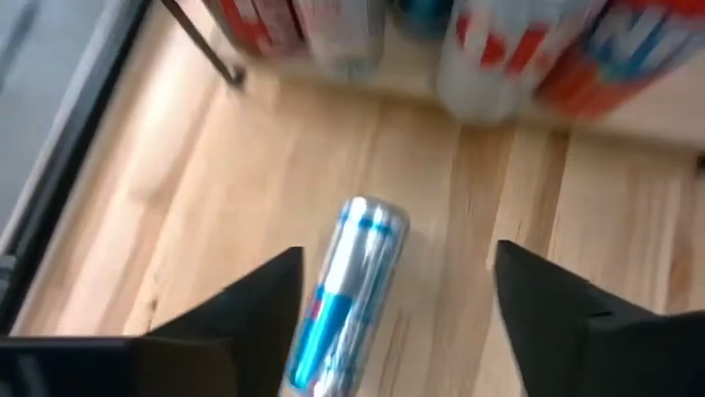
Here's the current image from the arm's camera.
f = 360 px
If the image were flipped left-to-right, on which side of the blue can at pixel [426, 20] would the red cola can at pixel [644, 36] be, right or left? left
If the robot grabbed at the view's centre and missed the red cola can at pixel [644, 36], on which side of the red cola can at pixel [644, 36] did that attempt land, right or left? left
Is the statement 'the blue can at pixel [426, 20] is to the left of the gripper, as the camera sees it' true or false? false
